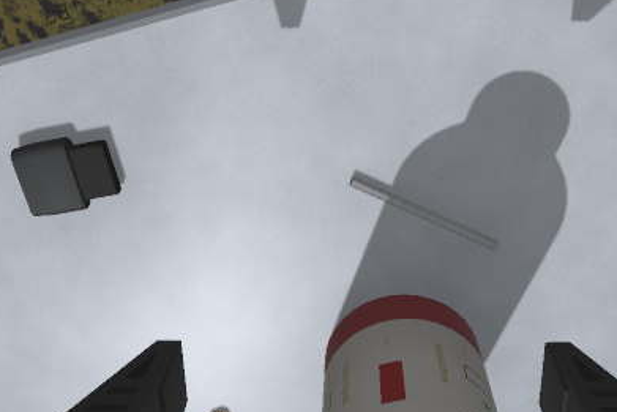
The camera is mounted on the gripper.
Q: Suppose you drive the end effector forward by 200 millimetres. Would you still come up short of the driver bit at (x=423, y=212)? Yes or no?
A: no
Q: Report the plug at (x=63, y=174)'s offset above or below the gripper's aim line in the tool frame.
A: up: 12 millimetres
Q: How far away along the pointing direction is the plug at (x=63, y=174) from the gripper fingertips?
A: about 80 millimetres
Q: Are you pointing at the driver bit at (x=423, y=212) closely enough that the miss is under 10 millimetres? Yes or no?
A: no
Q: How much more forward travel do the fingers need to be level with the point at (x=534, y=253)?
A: about 90 millimetres
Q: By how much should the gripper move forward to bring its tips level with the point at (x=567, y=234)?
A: about 90 millimetres
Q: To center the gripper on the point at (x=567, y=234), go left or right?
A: right
